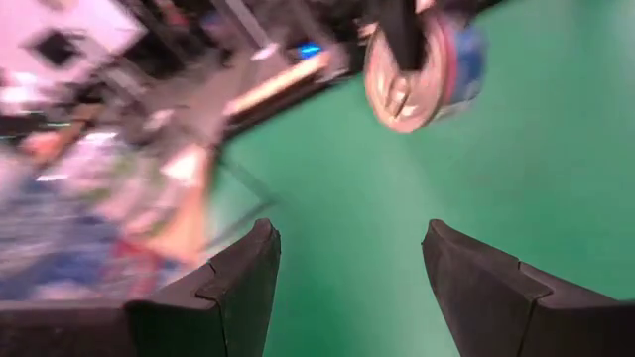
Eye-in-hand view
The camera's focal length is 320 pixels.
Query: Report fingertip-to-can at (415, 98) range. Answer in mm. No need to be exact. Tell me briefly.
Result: 160 mm in a straight line.
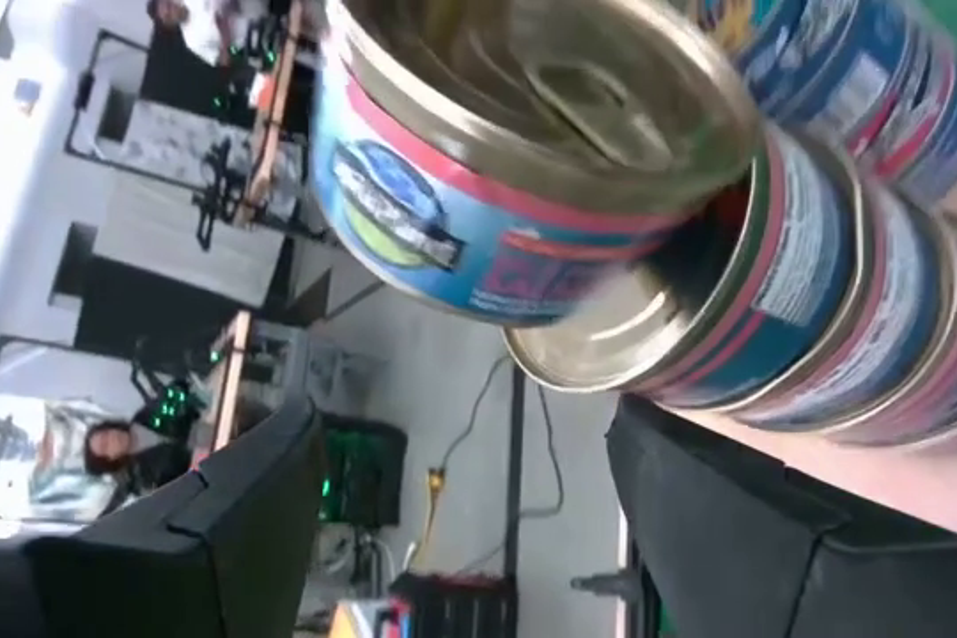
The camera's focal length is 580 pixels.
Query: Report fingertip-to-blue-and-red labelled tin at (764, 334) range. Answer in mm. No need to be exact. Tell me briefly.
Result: 74 mm in a straight line.
